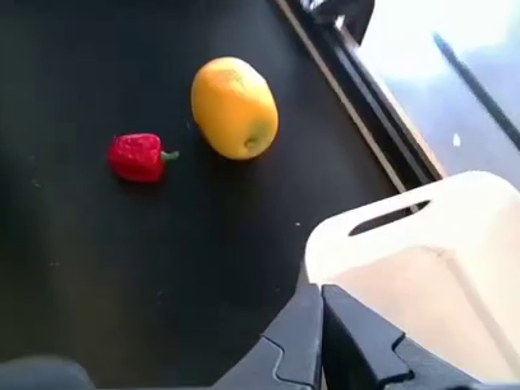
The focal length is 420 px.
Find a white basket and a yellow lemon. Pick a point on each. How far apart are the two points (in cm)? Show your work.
White basket: at (463, 270), depth ≈ 28.8 cm
Yellow lemon: at (233, 100), depth ≈ 27.2 cm
Offset in the image plane ≈ 19.4 cm
Depth offset = 28.8 - 27.2 = 1.6 cm
Distance = sqrt(offset in the image plane^2 + depth offset^2) = sqrt(19.4^2 + 1.6^2) = 19.5 cm
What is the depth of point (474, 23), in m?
2.013
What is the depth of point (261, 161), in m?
0.316
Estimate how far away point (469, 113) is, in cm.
168.5
